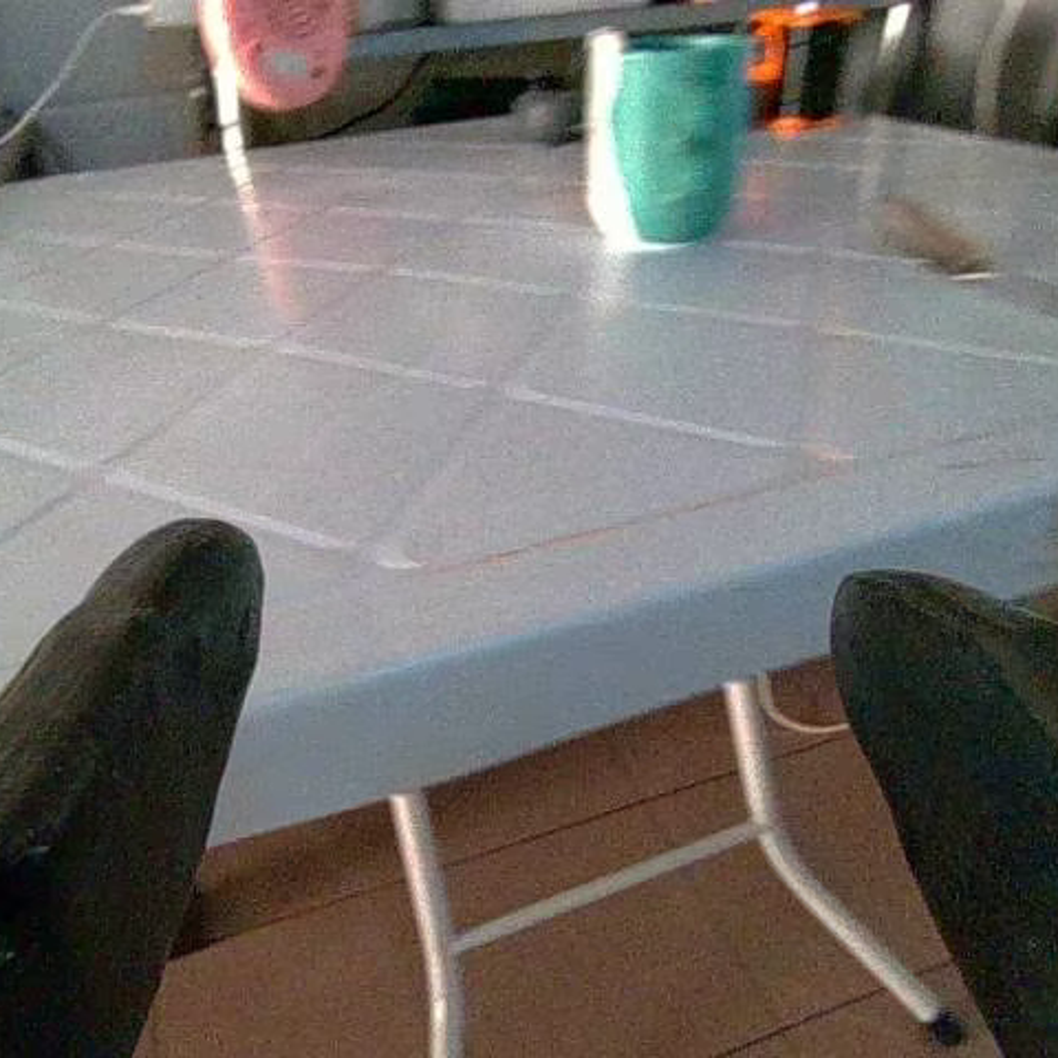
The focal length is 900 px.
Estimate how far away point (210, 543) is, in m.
0.09
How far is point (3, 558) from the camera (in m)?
0.26
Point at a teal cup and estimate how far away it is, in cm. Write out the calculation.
Position in the image: (666, 98)
Opposite edges: (587, 137), (743, 137)
Apparent span = 743 - 587 = 156 px
Actual span ≈ 8.3 cm
Depth = focal length × actual span / apparent span = 900 × 8.3 / 156 = 47.9 cm
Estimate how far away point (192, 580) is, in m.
0.09
